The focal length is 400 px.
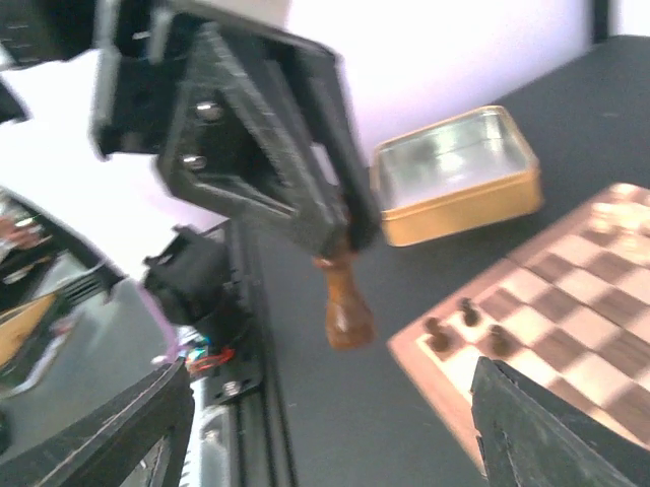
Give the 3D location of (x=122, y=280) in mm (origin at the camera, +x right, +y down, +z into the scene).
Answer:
(-386, 70, 769)

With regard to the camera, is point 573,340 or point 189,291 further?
point 189,291

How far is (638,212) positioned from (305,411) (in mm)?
356

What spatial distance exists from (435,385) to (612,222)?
21.7 cm

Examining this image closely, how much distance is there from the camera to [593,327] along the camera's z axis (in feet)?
0.975

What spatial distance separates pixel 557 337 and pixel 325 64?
27.4 cm

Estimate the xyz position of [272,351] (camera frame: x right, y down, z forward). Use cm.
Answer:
(-5.5, 12.3, 45.6)

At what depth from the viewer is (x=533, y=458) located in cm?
6.9

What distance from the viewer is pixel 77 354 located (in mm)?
635

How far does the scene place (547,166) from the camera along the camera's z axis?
493 mm

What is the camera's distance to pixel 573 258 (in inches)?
13.77

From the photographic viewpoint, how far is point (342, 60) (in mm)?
656

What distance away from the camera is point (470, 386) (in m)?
0.306

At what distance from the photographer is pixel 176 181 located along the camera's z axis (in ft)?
0.508

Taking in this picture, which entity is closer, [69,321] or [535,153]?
[535,153]

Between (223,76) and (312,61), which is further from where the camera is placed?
(312,61)

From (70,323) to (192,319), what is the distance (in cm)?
44.0

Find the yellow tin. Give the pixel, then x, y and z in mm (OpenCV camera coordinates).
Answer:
[457, 203], at (154, -47, 448)
